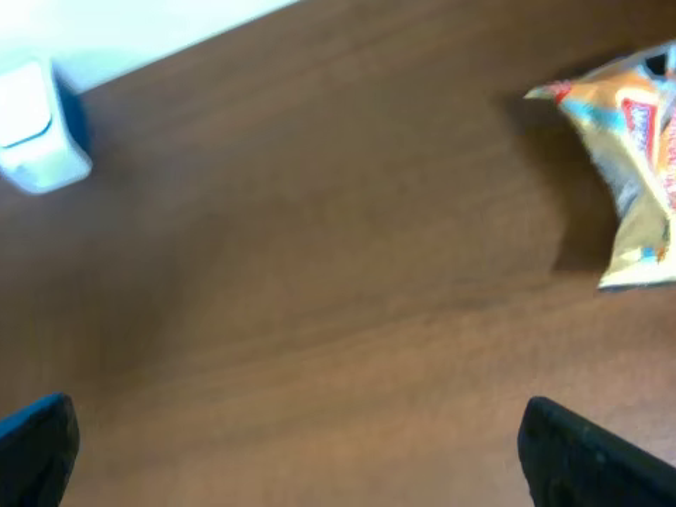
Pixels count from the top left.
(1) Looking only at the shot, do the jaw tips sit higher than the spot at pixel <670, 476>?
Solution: yes
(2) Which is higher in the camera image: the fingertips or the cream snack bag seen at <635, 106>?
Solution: the cream snack bag seen at <635, 106>
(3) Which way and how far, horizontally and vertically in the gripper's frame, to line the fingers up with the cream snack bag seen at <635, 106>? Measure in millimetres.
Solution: right 247mm, up 31mm
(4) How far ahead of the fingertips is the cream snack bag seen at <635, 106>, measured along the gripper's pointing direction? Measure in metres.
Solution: 0.276m
